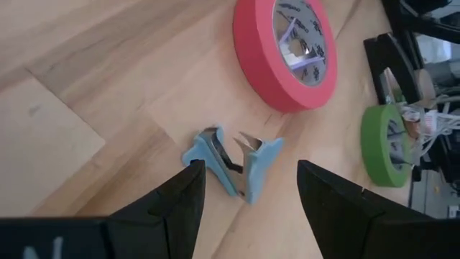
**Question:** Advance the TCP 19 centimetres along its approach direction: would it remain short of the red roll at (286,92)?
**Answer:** No

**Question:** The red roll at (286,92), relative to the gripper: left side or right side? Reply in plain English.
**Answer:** The side of the gripper that the red roll at (286,92) is on is the right.

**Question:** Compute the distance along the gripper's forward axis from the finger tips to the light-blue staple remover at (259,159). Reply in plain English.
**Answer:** The gripper's remaining advance to be level with the light-blue staple remover at (259,159) is 1 centimetre.

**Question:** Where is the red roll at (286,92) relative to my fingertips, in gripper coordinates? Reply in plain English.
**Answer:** The TCP reaches the red roll at (286,92) after a tool-frame translation of 3.0 centimetres to the right, 2.3 centimetres up and 7.8 centimetres forward.

